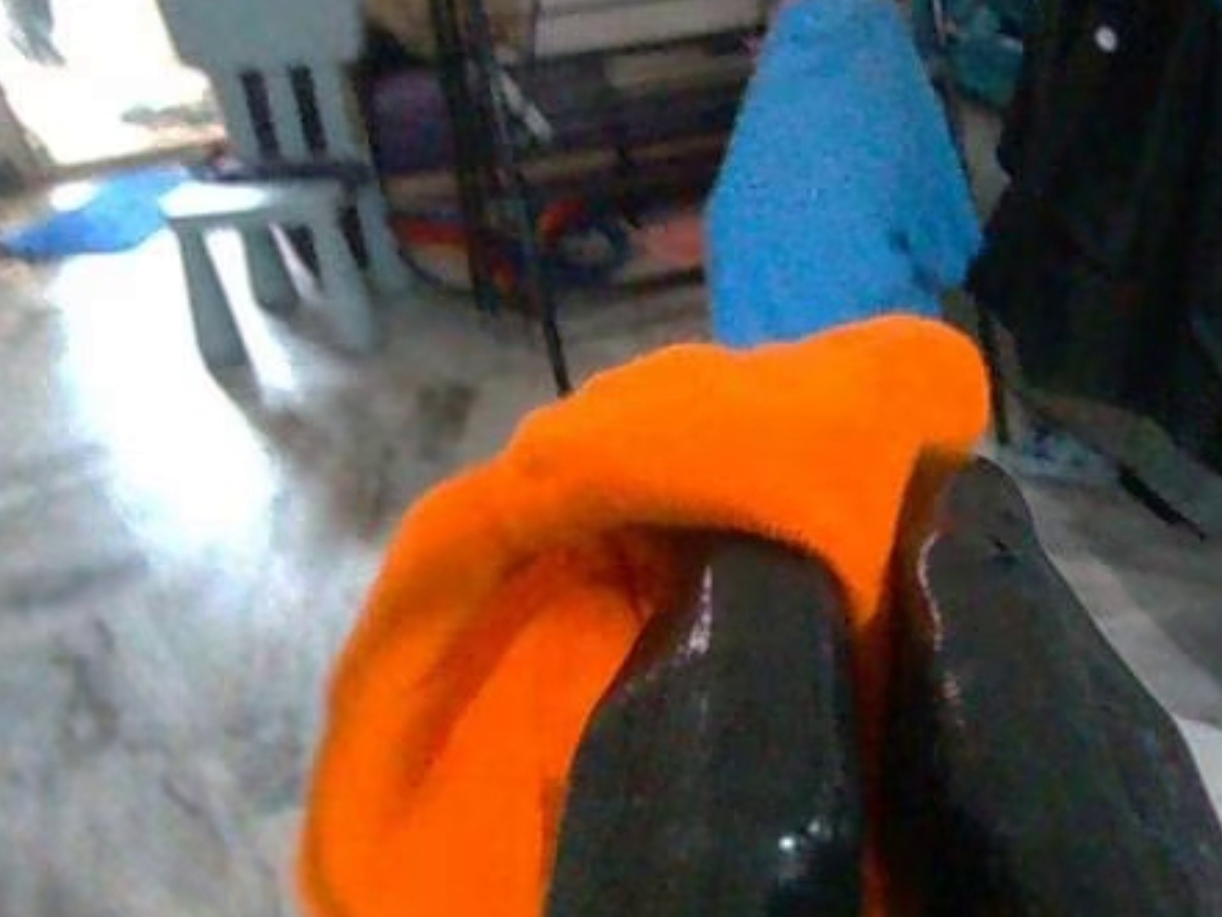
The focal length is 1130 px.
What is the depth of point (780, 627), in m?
0.066
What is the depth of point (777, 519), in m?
0.071
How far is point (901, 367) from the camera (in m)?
0.084
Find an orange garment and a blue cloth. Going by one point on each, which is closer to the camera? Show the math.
Orange garment: at (519, 585), depth ~ 8.7 cm
Blue cloth: at (840, 209), depth ~ 80.1 cm
Depths: 8.7 < 80.1
Answer: orange garment
